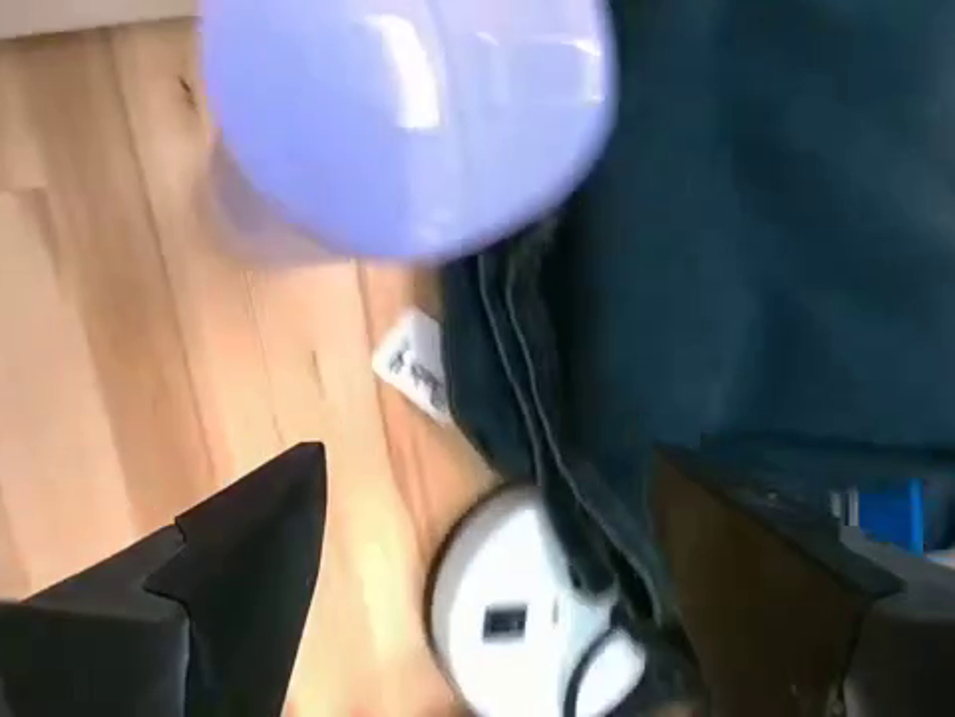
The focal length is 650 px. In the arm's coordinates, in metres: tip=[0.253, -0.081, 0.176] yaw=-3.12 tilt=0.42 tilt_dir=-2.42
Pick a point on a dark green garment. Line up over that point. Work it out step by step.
Dark green garment: at (768, 307)
Where the gripper would land: (310, 365)
Error right in the picture ≈ 0.202 m
Error up in the picture ≈ 0.026 m
Picture right, in the arm's axes = (cos(yaw), sin(yaw)) = (cos(-3.12), sin(-3.12)) = (-1.000, -0.022)
Picture up, in the arm's axes = (-sin(yaw), cos(yaw)) = (0.022, -1.000)
Move = error right × picture right + error up × picture up = 0.202 × (-1.000, -0.022) + 0.026 × (0.022, -1.000) = (-0.201, -0.030) m
Goal = tip + move = (0.253, -0.081) + (-0.201, -0.030) = (0.052, -0.111) m
Distance to move = √((-0.201)² + (-0.030)²) = 0.203 m
Lined up before moving (within 0.02 m)? 0.203 ≥ 0.02, so no
